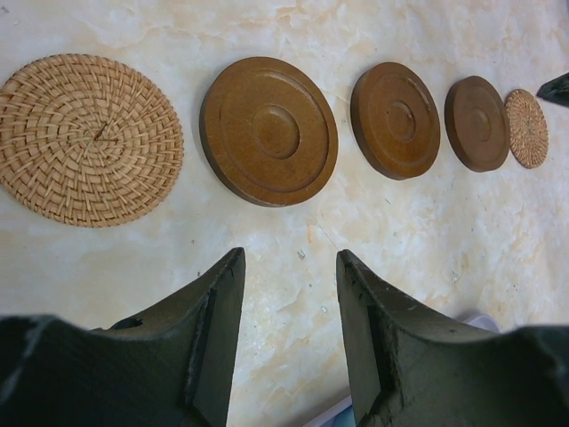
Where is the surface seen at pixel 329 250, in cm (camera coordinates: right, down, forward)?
(3.2, 2.9, 27.6)

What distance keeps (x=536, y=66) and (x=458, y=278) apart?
0.366 metres

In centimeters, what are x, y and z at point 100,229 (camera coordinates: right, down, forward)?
(-10.7, 0.8, 19.6)

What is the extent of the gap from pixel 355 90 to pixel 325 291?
0.174 metres

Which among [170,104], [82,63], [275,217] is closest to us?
[82,63]

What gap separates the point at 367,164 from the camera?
1.008 ft

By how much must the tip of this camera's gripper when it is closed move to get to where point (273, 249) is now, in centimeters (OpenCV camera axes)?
(-1.2, 0.6, 10.2)

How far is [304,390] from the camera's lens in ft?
0.830

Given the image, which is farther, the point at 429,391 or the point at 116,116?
the point at 116,116

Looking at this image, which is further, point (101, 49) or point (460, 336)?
point (101, 49)

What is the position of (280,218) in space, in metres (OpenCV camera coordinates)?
(-0.006, 0.003, 0.256)

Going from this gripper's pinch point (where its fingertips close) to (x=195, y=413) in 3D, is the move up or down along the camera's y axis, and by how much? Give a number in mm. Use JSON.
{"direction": "down", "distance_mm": 25}

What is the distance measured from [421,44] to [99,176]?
0.339 m

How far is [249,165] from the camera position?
0.781 ft

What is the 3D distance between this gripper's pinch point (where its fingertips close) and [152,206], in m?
0.104

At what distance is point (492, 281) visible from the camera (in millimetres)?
388

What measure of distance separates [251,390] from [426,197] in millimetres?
237

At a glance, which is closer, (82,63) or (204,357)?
(204,357)

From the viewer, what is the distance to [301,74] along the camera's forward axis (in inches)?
10.42

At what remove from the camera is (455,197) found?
36.8 centimetres

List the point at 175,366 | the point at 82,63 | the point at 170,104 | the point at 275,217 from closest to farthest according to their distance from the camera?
the point at 175,366 < the point at 82,63 < the point at 170,104 < the point at 275,217

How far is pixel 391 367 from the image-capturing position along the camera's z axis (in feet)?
0.220

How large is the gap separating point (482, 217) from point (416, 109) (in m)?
0.152

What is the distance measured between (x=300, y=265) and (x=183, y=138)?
12.3 centimetres

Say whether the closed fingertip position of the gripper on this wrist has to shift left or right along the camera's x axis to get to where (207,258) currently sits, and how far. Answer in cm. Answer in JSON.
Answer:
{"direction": "left", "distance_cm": 5.4}

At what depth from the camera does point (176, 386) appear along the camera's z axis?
0.064m

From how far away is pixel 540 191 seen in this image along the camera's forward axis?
0.466 meters
